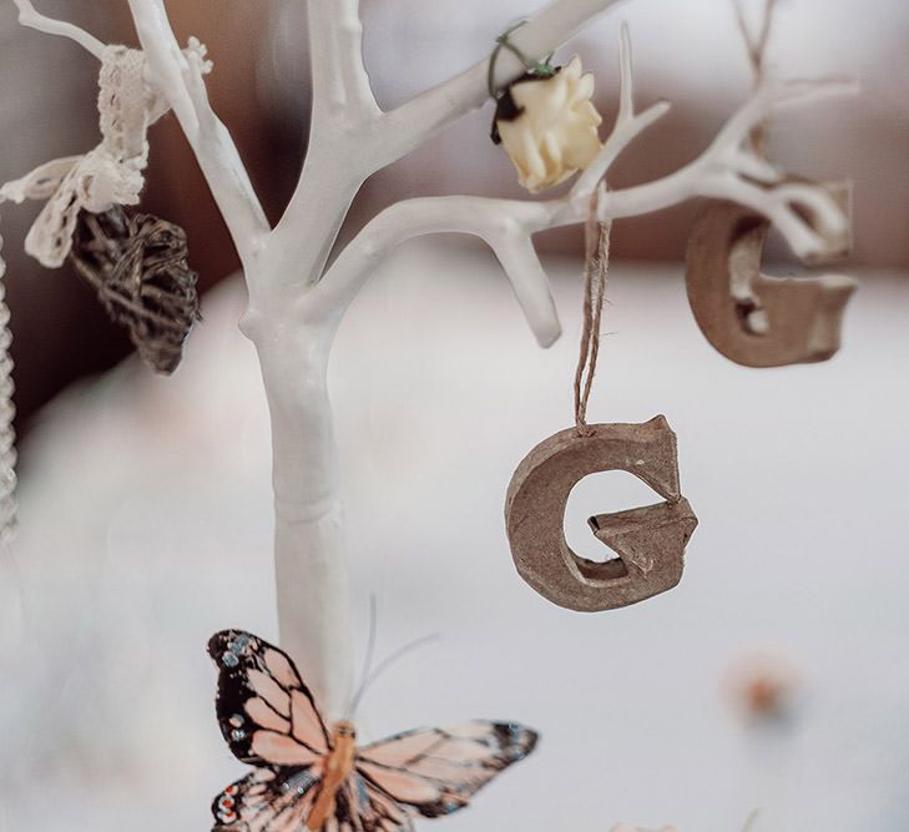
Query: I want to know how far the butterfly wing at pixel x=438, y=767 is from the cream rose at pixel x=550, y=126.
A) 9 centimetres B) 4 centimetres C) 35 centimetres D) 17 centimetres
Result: D)
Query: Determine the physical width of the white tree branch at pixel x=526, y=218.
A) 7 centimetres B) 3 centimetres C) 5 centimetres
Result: A)
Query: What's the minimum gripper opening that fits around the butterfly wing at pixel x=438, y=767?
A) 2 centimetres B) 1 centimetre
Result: A)
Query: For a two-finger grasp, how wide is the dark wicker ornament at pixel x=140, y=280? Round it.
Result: 3 centimetres
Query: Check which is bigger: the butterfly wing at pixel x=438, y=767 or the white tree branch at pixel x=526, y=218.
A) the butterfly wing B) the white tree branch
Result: B)
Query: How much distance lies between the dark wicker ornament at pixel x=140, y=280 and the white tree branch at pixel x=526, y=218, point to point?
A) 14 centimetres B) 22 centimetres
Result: A)
